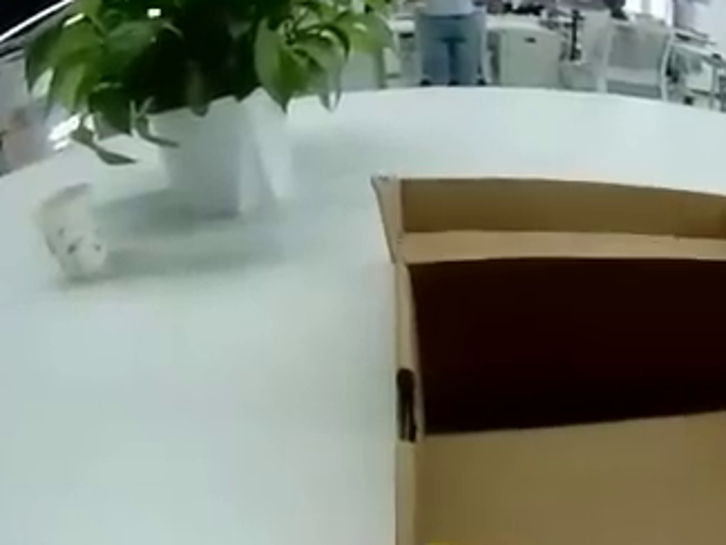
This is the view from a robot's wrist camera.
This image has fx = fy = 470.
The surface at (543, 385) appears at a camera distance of 219 millimeters.
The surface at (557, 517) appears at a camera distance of 172 millimeters.
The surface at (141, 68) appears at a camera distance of 353 millimeters.
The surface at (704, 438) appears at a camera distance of 189 millimeters.
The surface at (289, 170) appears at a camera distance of 542 millimeters.
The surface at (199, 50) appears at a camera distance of 362 millimeters.
